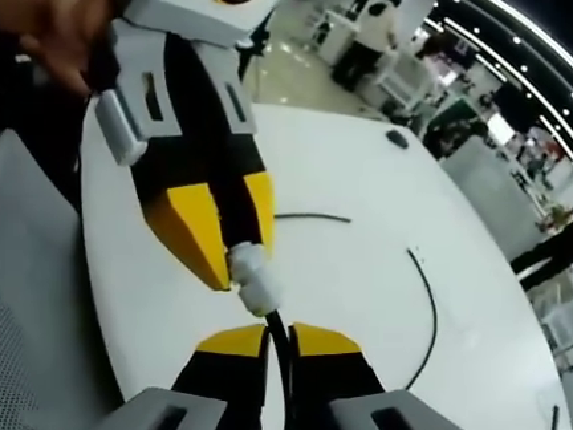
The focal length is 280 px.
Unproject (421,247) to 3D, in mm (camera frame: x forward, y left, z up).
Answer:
(605, -316, -81)

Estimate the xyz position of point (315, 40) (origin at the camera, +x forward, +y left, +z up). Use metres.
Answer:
(3.764, -0.487, 2.703)

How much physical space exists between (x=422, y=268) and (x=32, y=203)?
2.204 ft

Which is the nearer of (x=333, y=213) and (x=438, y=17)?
(x=333, y=213)

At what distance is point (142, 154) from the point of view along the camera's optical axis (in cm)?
9.9

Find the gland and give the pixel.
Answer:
(250,270)

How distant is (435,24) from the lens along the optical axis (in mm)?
4252

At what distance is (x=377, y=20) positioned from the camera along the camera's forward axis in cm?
264.9

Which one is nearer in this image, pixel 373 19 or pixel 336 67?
pixel 373 19

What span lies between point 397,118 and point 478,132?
124.1 centimetres

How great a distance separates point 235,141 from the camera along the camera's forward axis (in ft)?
0.44

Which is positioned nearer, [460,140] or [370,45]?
[460,140]

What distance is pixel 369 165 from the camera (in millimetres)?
720

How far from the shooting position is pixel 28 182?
19.4cm

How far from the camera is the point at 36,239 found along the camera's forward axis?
0.662ft

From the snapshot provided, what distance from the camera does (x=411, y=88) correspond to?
248.1 centimetres

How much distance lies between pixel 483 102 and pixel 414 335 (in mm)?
6322

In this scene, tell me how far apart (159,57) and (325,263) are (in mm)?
391

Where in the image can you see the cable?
[285, 384]
